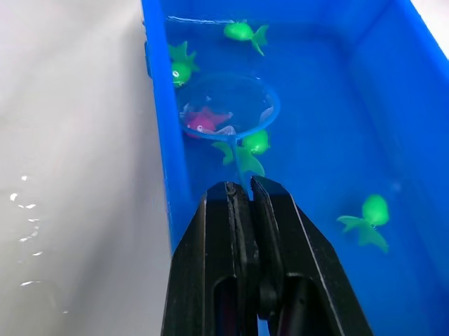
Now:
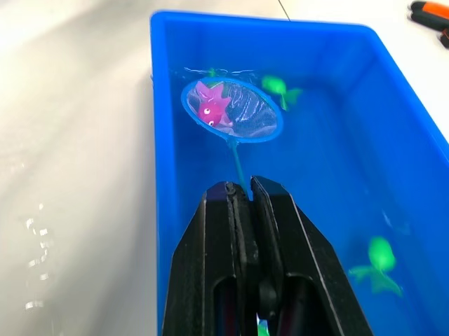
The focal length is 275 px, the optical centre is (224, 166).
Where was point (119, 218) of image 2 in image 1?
[114, 188]
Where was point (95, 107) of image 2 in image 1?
[76, 67]
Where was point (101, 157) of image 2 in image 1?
[88, 122]
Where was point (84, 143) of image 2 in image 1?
[67, 107]
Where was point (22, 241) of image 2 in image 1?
[8, 216]
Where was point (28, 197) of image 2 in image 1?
[9, 169]
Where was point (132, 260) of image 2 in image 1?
[132, 230]
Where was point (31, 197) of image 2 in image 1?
[14, 169]
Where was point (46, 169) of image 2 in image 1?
[27, 137]
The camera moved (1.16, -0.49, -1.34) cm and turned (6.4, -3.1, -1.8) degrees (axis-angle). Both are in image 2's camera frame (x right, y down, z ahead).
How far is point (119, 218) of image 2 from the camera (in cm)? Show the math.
Match in image 1: (114, 188)
Lens distortion: small
Corrected for the turn = (114, 188) rotated by (-6.4, 3.1, 1.8) degrees = (128, 215)
Disparity in x = 128 - 119 = 9 px, too small to triangulate
Depth by eye: about 19.8 cm
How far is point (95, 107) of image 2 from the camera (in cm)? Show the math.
Match in image 1: (76, 67)
Lens distortion: small
Corrected for the turn = (76, 67) rotated by (-6.4, 3.1, 1.8) degrees = (102, 99)
Disparity in y = 99 - 107 = -8 px, too small to triangulate
Depth by eye: about 24.3 cm
